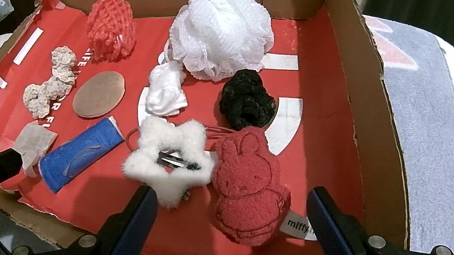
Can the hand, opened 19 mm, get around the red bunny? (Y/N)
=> N
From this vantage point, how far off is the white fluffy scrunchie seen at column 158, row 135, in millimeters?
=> about 168 mm
